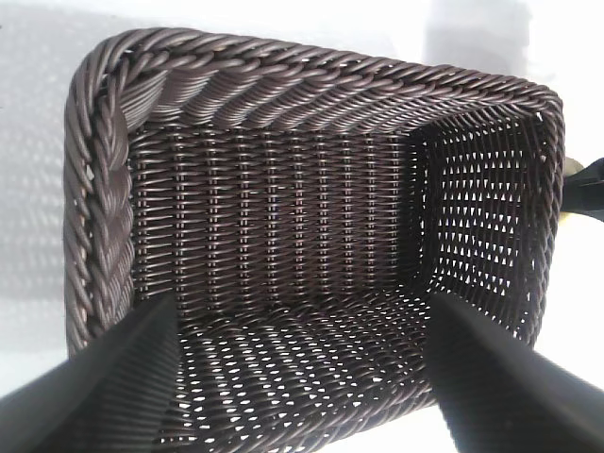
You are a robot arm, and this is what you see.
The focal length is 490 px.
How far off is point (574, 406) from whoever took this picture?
7.6cm.

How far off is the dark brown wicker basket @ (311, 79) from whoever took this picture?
20.4cm.

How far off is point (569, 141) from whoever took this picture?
47.2cm.

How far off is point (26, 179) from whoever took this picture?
24.6cm.

